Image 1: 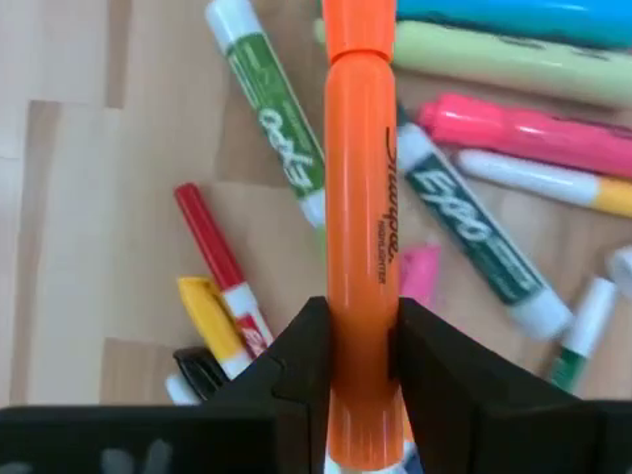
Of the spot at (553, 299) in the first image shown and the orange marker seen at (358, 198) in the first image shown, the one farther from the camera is the spot at (553, 299) in the first image shown.
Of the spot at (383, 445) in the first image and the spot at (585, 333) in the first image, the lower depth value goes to the spot at (383, 445) in the first image.
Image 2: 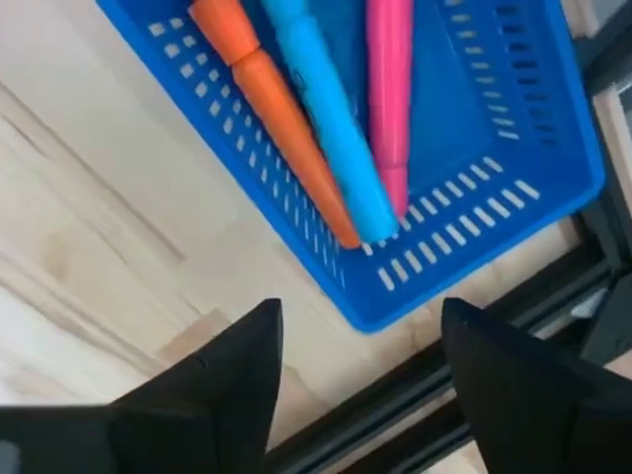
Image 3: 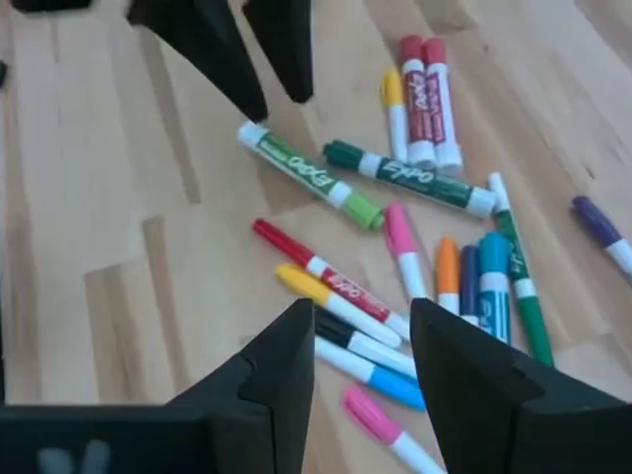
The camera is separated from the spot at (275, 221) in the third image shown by 29.7 cm.
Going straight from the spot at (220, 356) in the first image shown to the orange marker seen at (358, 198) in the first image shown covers 11.0 cm.
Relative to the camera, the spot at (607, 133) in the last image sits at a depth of 31.8 cm.
